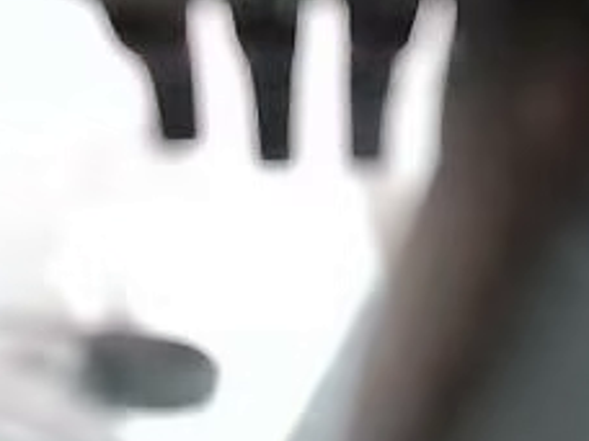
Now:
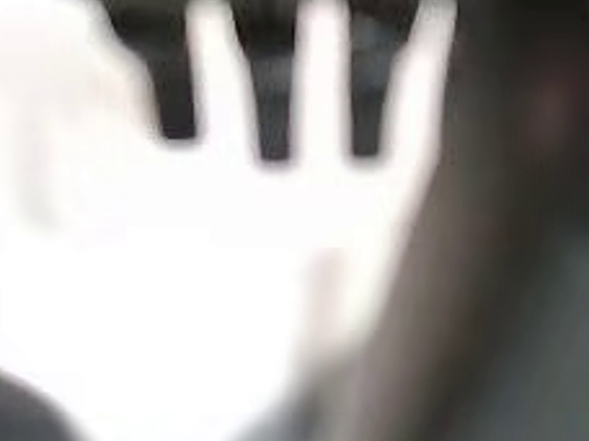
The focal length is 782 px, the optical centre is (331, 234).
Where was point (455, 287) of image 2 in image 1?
on the gripper
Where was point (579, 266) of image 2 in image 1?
on the gripper
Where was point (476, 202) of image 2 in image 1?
on the gripper
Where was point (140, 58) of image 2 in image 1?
on the gripper
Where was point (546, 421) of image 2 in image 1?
on the gripper
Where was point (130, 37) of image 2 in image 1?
on the gripper
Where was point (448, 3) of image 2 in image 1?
on the gripper
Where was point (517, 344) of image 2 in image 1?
on the gripper
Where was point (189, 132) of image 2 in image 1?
on the gripper
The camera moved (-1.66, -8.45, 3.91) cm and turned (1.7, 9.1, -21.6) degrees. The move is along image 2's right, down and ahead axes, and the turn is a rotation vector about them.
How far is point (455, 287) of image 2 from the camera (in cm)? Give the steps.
In image 1: it moves with the camera, so can't triangulate
Estimated depth ≈ 6.9 cm
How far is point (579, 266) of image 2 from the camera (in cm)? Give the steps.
In image 1: it moves with the camera, so can't triangulate
Estimated depth ≈ 5.6 cm
